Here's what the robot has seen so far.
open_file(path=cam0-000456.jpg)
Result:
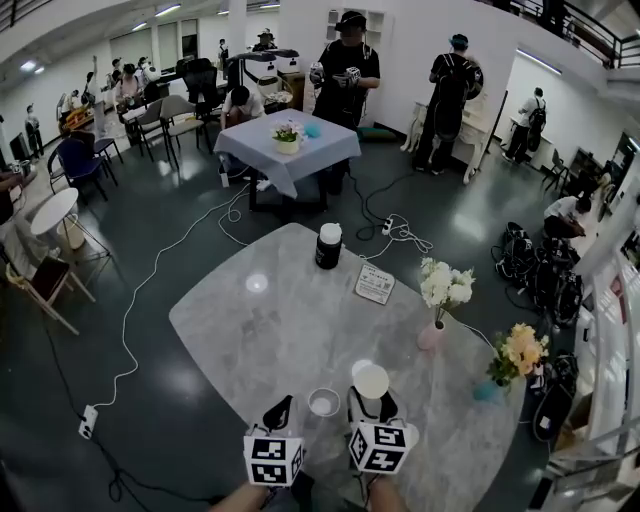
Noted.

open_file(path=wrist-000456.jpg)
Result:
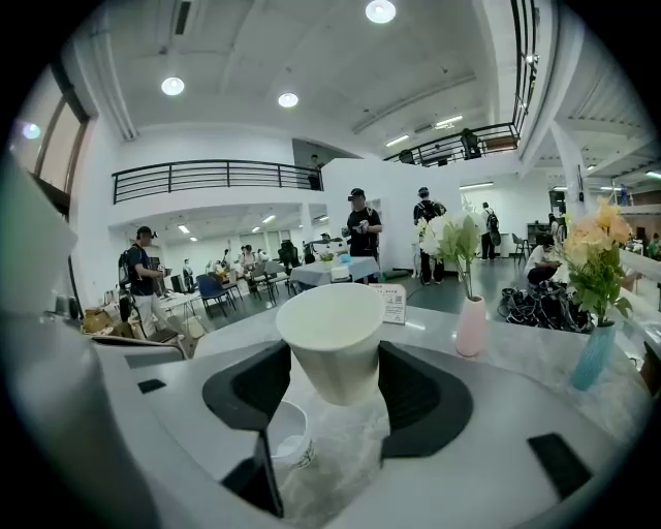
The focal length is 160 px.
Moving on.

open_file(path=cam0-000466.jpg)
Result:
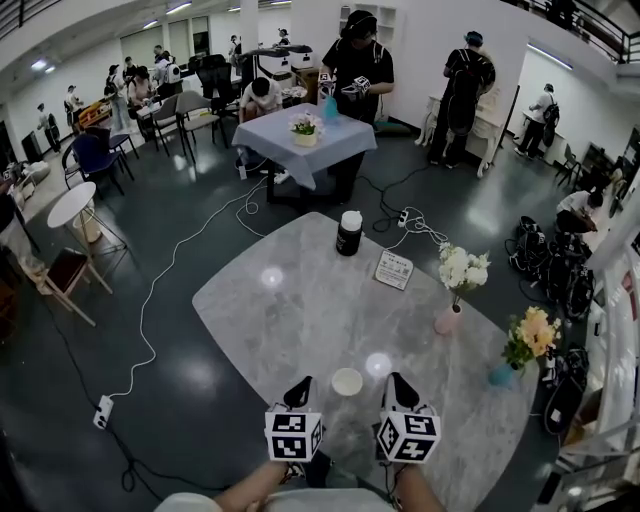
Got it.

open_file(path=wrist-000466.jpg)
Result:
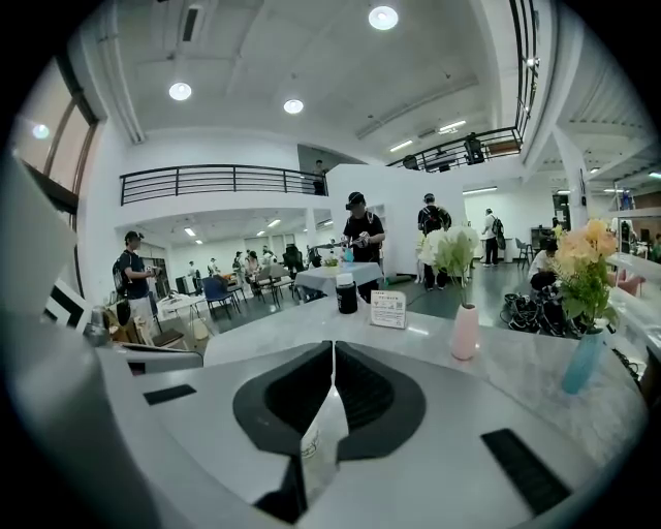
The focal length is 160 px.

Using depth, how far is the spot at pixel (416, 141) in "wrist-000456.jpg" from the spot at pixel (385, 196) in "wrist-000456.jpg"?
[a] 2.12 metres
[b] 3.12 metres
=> [b] 3.12 metres
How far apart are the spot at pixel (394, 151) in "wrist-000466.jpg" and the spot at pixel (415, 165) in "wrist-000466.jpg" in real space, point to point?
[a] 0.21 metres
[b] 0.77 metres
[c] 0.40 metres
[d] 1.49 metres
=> [d] 1.49 metres
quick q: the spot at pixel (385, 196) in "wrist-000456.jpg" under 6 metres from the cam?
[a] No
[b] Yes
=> [b] Yes
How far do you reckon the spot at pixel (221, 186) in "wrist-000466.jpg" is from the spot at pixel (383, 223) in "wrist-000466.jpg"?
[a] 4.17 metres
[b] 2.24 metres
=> [a] 4.17 metres
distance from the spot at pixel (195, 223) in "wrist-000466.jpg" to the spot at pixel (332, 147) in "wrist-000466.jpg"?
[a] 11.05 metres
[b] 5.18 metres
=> [b] 5.18 metres
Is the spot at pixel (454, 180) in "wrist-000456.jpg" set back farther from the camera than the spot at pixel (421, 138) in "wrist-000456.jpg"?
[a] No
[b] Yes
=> [a] No
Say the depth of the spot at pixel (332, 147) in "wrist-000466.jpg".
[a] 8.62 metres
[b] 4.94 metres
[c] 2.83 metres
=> [b] 4.94 metres
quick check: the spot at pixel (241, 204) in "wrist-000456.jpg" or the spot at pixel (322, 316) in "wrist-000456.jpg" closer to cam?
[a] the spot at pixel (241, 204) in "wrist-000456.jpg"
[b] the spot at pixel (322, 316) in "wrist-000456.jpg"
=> [b] the spot at pixel (322, 316) in "wrist-000456.jpg"
